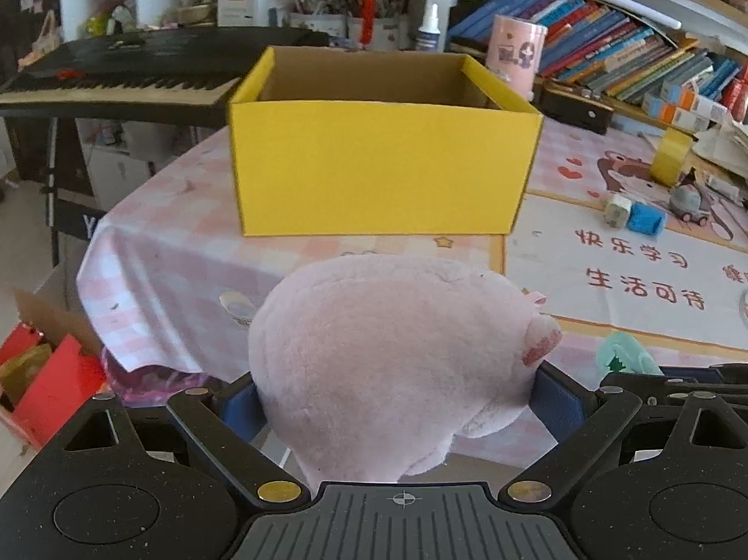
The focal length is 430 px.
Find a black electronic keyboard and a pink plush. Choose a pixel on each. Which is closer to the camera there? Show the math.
Black electronic keyboard: at (119, 82), depth ~ 64.7 cm
Pink plush: at (393, 356), depth ~ 10.9 cm
Depths: 10.9 < 64.7
Closer to the camera: pink plush
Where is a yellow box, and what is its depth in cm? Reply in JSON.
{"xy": [382, 168], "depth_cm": 31.3}
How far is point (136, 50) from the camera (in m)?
0.745
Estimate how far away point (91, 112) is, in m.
0.606
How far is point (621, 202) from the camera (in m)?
0.419
